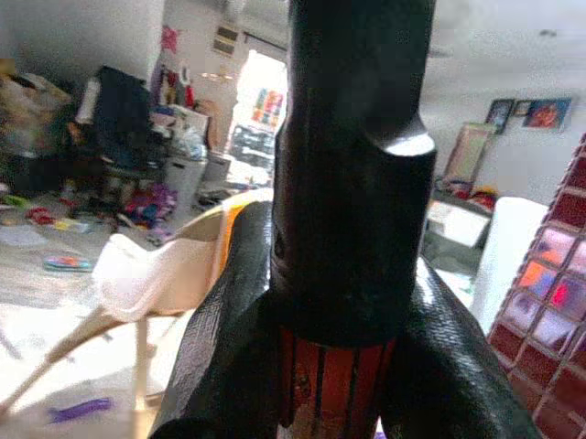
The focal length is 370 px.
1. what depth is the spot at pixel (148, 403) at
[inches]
32.9
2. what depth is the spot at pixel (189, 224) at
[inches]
31.3
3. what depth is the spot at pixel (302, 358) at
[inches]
2.3
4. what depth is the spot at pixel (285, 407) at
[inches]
2.6
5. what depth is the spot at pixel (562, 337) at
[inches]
18.5
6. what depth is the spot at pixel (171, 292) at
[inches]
32.9
